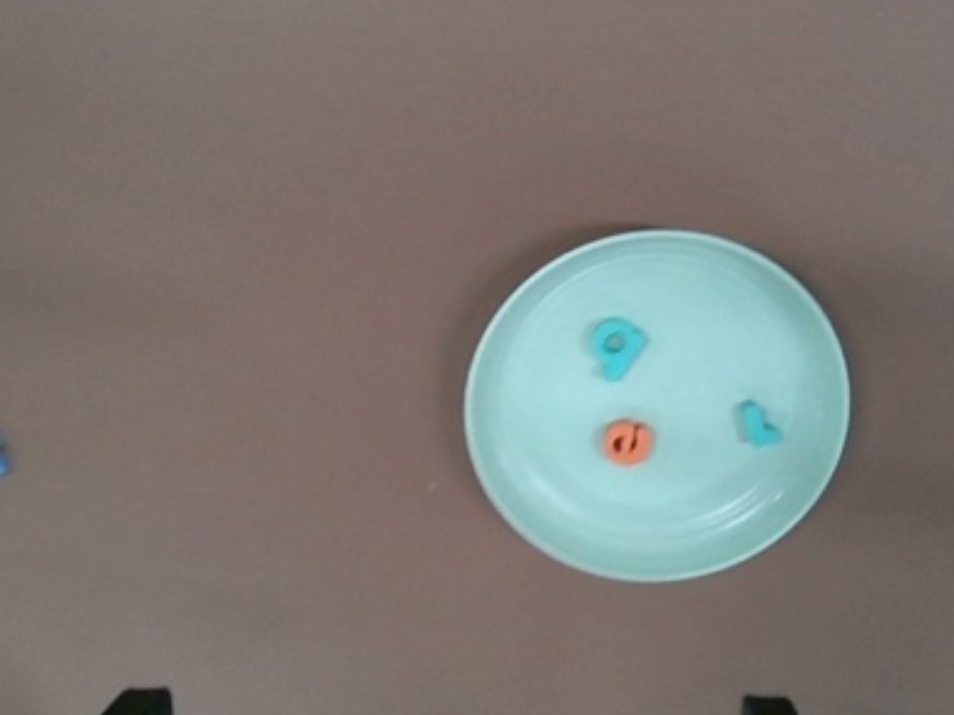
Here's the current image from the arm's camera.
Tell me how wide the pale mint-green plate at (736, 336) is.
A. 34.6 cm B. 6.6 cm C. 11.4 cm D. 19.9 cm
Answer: D
